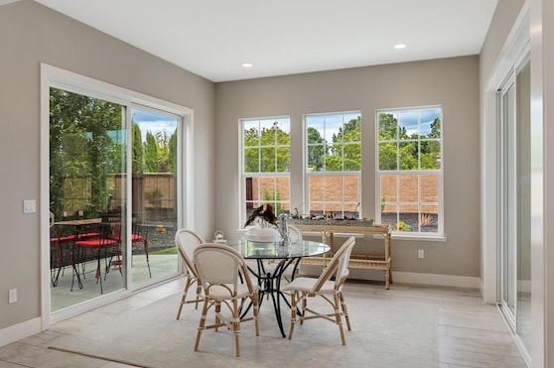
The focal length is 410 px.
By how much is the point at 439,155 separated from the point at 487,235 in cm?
135

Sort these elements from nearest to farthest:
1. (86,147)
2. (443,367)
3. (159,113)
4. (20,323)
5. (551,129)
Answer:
(551,129) → (443,367) → (20,323) → (86,147) → (159,113)

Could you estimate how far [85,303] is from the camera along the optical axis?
4.20 m

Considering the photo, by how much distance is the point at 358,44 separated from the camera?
15.5 feet

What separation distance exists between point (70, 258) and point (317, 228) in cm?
294

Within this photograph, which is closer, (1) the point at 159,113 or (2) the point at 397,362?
(2) the point at 397,362

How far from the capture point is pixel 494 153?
4.39 meters

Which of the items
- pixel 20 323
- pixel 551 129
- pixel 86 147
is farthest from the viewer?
pixel 86 147

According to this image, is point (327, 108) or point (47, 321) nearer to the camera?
point (47, 321)

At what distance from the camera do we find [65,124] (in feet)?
13.1

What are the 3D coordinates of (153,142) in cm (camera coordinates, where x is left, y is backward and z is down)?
(164, -537, -55)

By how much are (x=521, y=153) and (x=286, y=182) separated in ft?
11.3

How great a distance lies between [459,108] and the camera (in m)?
5.23

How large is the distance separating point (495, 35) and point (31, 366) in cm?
471

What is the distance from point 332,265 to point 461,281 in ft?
9.19

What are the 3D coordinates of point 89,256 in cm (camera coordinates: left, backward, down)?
(200, -431, 77)

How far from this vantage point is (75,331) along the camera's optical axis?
3.59 metres

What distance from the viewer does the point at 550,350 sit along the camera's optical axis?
1.53 meters

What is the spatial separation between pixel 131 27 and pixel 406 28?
2.85 metres

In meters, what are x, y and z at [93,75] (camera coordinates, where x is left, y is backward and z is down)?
(1.91, -4.19, -1.13)

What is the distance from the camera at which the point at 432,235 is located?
17.6 feet

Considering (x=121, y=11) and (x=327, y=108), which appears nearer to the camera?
(x=121, y=11)

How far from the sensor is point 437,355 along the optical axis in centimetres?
309
